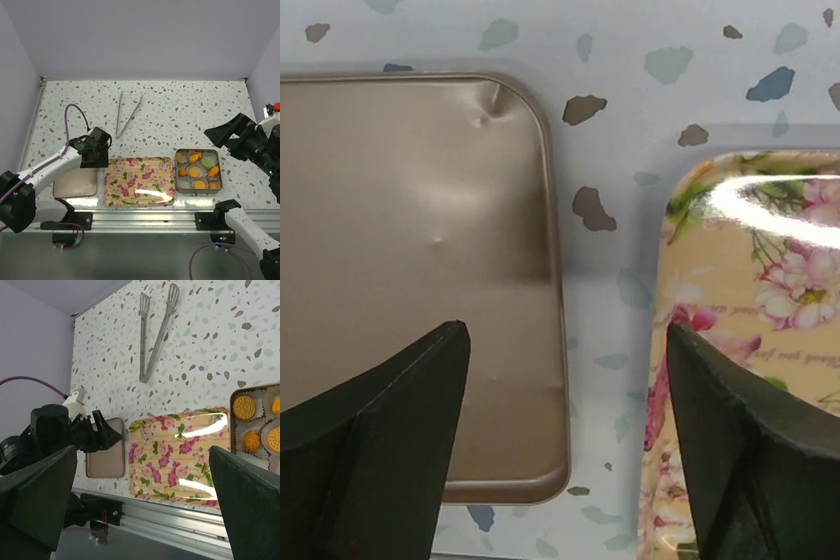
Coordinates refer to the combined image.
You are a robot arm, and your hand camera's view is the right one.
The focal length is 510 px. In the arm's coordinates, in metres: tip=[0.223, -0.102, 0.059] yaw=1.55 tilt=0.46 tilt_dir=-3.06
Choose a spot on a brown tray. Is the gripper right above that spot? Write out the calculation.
Brown tray: at (349, 271)
Going straight down, the gripper lands at: (576, 265)
Gap right in the picture ≈ -0.087 m
Gap up in the picture ≈ -0.003 m
Picture right, in the arm's axes = (cos(yaw), sin(yaw)) = (cos(1.55), sin(1.55)) = (0.021, 1.000)
Picture up, in the arm's axes = (-sin(yaw), cos(yaw)) = (-1.000, 0.021)
Move = gap right × picture right + gap up × picture up = -0.087 × (0.021, 1.000) + (-0.003) × (-1.000, 0.021) = (0.001, -0.087) m
Target = tip + move = (0.223, -0.102) + (0.001, -0.087) = (0.224, -0.189) m
Length of the move = √(0.001² + (-0.087)²) = 0.087 m
Lined up (within 0.02 m)? 0.087 ≥ 0.02, so no
